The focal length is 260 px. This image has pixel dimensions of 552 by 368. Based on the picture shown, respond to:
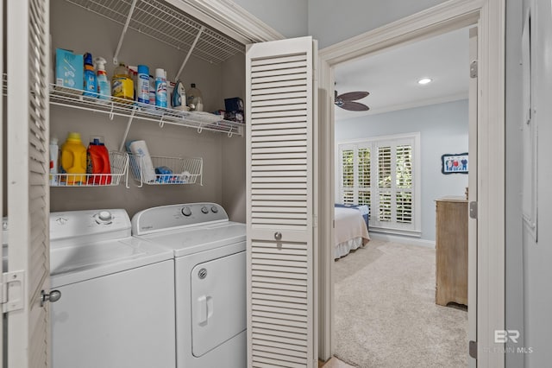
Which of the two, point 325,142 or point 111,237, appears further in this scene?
point 325,142

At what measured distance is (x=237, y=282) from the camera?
1.55m

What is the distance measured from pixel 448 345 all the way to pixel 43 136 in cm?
272

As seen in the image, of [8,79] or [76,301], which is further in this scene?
[76,301]

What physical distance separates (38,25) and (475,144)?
1803 mm

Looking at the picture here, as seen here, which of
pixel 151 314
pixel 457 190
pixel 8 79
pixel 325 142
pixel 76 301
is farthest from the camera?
pixel 457 190

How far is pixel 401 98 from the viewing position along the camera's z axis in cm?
471

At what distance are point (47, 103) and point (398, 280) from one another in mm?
3614

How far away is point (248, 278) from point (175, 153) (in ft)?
3.48

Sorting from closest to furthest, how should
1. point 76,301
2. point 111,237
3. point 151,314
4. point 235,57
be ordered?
point 76,301 → point 151,314 → point 111,237 → point 235,57

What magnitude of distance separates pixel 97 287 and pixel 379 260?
3903 mm

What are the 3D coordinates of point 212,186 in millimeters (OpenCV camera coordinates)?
(-530, 18, 2207)

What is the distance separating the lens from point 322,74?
1770 millimetres

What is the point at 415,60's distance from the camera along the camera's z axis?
3.18 meters

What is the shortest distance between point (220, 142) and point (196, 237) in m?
0.99

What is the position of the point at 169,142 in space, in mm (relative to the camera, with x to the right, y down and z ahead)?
(-774, -298, 1919)

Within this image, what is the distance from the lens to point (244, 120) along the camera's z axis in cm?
206

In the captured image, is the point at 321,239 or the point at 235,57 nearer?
the point at 321,239

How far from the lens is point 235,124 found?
201 cm

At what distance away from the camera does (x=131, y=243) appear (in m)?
1.39

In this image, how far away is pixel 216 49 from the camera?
6.70 feet

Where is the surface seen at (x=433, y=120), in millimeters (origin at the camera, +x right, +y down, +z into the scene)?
(2876, -1158, 4824)

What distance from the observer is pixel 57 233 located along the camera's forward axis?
1.25 metres
